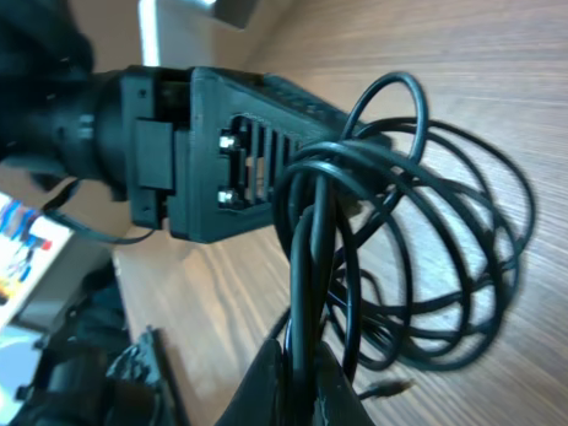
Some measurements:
I want the depth gap: how far behind the spot at <454, 20> is the spot at <23, 279>, in mm?

1411mm

I want the depth gap: how far behind the spot at <253, 161> is the spot at <524, 127>, in mm?

176mm

I want the depth gap: how far behind the spot at <95, 74> is the spot at <112, 59>, in mm?

592mm

